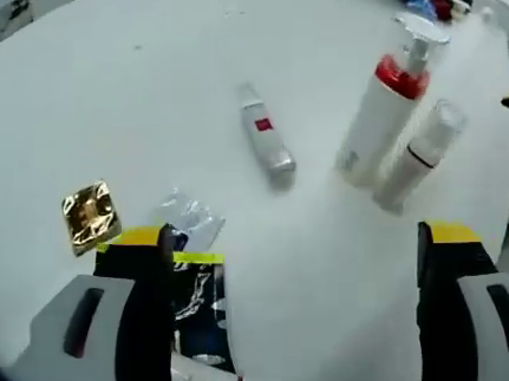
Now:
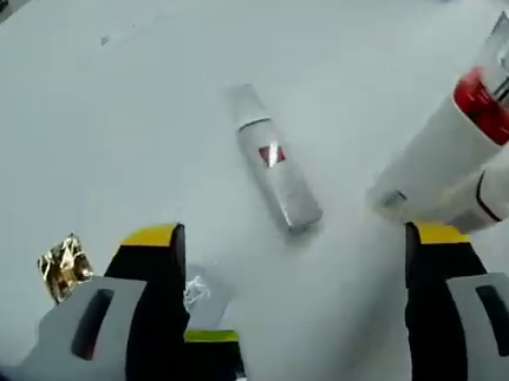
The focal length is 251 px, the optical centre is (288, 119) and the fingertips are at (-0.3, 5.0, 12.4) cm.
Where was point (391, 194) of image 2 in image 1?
[348, 155]
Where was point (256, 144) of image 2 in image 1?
[253, 118]
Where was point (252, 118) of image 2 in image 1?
[250, 102]
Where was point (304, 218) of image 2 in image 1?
[281, 166]
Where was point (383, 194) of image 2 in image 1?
[343, 157]
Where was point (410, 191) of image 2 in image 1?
[360, 152]
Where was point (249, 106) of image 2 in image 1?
[250, 95]
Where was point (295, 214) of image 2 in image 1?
[275, 162]
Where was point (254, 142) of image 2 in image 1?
[252, 117]
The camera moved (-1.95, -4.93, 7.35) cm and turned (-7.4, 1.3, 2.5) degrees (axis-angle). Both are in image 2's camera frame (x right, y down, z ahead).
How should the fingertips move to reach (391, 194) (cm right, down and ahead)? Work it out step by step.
Match in image 1: (348, 155)
Lens distortion: too large to triangulate
Depth by eye ≈ 15.5 cm
Right of the camera ≈ 7.0 cm
Down from the camera ≈ 5.1 cm
From the fingertips = (right, down, depth) - fingertips = (7.0, 5.1, 15.5) - (-0.3, 5.0, 12.4) = (7.3, 0.1, 3.1) cm
Between the fingers? no
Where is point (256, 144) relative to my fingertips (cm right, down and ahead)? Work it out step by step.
Match in image 1: (253, 118)
Lens distortion: small
Corrected for the turn = (253, 118) rotated by (7.4, -1.3, -2.5) degrees = (246, 87)
Disparity in y = 87 - 144 = -57 px
Pixels from centre = 87 - 119 = -32 px
Depth = (focal length × move down - pixels from centre × move ahead) / disparity = (251 × (-4.93) - (-32) × 7.35) / (-57) = (-1237.43 - (-235.2)) / (-57) = -1002.23 / (-57) = 17.6 cm
Right of the camera = (x - centre x) × depth / focal length = (256 - 288) × 17.6 / 251 = -2.2 cm
Down from the camera = (y - centre y) × depth / focal length = (144 - 119) × 17.6 / 251 = 1.8 cm
From the fingertips = (right, down, depth) - fingertips = (-2.2, 1.8, 17.6) - (-0.3, 5.0, 12.4) = (-1.9, -3.2, 5.2) cm
Between the fingers? no
